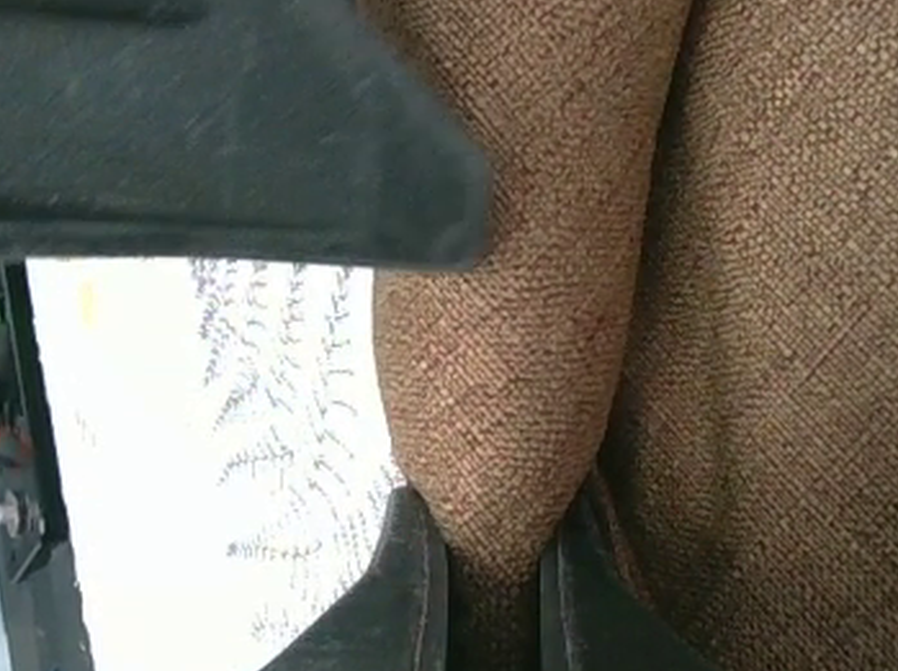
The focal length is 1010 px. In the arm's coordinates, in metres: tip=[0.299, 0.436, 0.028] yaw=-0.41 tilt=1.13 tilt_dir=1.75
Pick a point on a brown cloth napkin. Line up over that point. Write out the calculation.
Brown cloth napkin: pixel (894, 91)
Where the gripper would land: (558, 510)
Error right in the picture: about 0.057 m
Error up in the picture: about 0.052 m
Picture right, in the arm's axes = (cos(yaw), sin(yaw)) = (cos(-0.41), sin(-0.41)) = (0.917, -0.399)
Picture up, in the arm's axes = (-sin(yaw), cos(yaw)) = (0.399, 0.917)
Move = error right * picture right + error up * picture up = 0.057 * (0.917, -0.399) + 0.052 * (0.399, 0.917) = (0.073, 0.025) m
Goal = tip + move = (0.299, 0.436) + (0.073, 0.025) = (0.372, 0.461) m
Length of the move = sqrt(0.073^2 + 0.025^2) = 0.077 m
Already lined up (within 0.02 m)? 0.077 >= 0.02, so no
